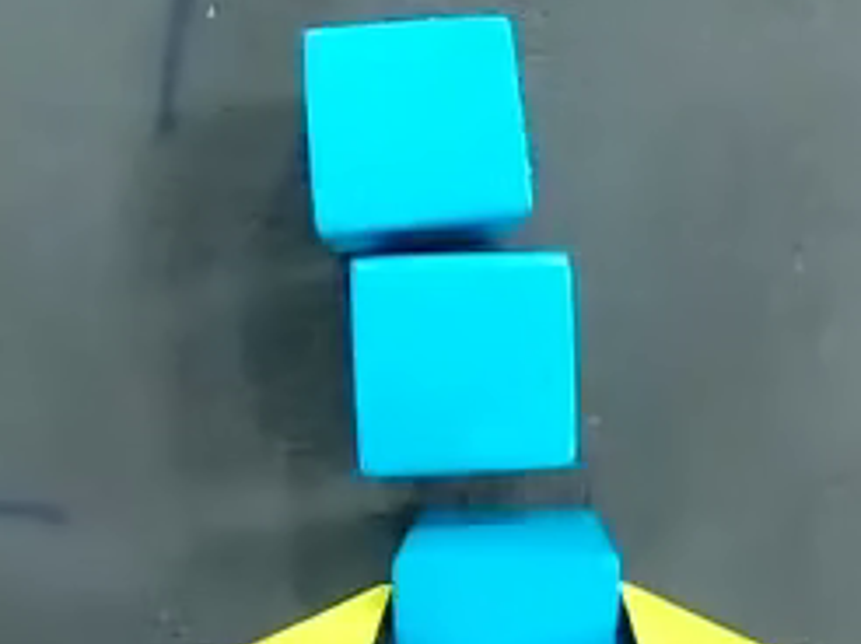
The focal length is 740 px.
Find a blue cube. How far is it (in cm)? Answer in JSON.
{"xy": [418, 145], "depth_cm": 9.8}
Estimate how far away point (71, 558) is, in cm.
11.7
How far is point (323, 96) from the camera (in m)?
0.10
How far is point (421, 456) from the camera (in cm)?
9.8
